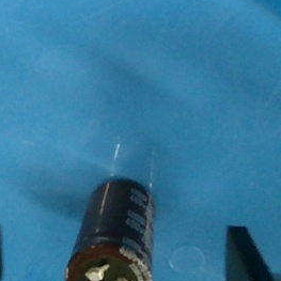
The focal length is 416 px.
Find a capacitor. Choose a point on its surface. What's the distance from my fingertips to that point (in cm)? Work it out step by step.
Where the fingertips would meet: pixel (112, 251), depth ≈ 16.4 cm
Capacitor: pixel (115, 240), depth ≈ 14.3 cm
Ahead = object depth − fingertip depth = 14.3 − 16.4 = -2.1 cm
Right of the fingertips ≈ 0.2 cm
Down from the fingertips ≈ -1.2 cm
Total distance = √(ahead² + right² + down²) = √((-2.1)² + 0.2² + (-1.2)²) = 2.4 cm
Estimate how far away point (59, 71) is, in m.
0.168
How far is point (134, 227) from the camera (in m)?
0.153
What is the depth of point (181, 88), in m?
0.168
